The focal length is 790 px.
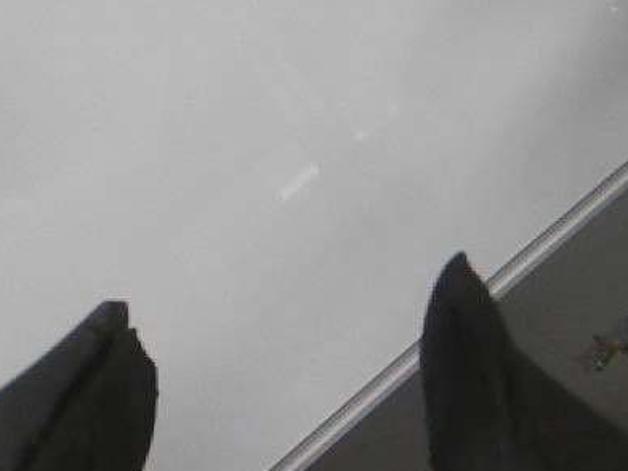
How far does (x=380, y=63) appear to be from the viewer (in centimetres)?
35.1

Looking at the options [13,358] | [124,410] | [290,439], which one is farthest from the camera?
[290,439]

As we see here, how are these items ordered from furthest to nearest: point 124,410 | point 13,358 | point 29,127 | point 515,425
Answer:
point 13,358, point 29,127, point 124,410, point 515,425

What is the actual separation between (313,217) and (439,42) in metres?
0.099

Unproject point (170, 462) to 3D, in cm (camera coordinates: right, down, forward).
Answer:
(-7.0, 11.0, 39.4)

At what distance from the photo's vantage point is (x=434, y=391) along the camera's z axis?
112 millimetres

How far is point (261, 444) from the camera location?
1.371ft

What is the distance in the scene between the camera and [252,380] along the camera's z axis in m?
0.397

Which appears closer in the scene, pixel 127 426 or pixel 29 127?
pixel 127 426

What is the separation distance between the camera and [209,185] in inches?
13.48

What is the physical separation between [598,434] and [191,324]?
0.982 feet

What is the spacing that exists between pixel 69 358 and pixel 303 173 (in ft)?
0.893

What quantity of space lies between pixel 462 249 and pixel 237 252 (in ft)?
0.418

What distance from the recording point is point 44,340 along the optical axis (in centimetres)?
33.5

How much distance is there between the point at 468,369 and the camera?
9.7 centimetres

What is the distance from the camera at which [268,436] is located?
0.417m

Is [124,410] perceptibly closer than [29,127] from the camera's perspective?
Yes

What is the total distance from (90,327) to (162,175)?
0.765 ft

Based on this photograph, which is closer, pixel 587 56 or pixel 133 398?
pixel 133 398

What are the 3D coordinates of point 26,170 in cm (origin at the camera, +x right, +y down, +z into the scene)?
(-11.2, -2.5, 30.3)

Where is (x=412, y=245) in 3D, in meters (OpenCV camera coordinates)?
(0.050, 0.005, 0.406)

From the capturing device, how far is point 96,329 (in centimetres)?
10.2

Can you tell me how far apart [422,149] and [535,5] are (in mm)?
83
